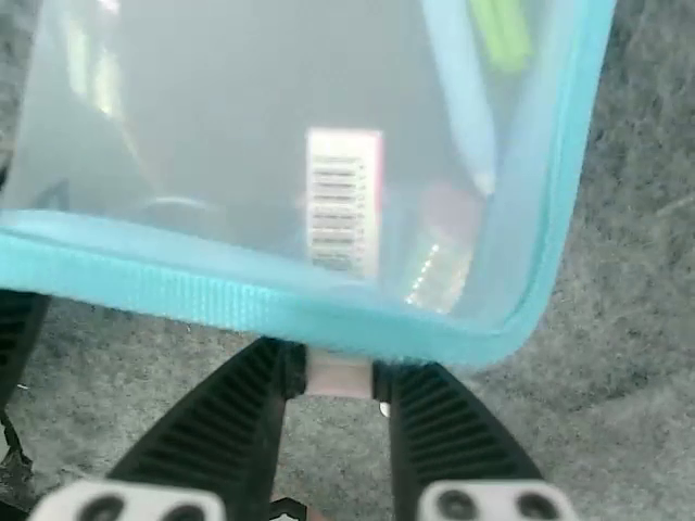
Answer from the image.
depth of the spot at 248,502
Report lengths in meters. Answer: 0.079 m
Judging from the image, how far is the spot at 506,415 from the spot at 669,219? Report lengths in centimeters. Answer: 11.6 cm
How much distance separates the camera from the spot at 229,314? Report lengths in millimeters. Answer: 98 mm
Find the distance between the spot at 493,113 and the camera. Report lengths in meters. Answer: 0.167 m
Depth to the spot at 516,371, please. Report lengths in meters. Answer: 0.233 m
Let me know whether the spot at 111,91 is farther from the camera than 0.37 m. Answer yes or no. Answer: No
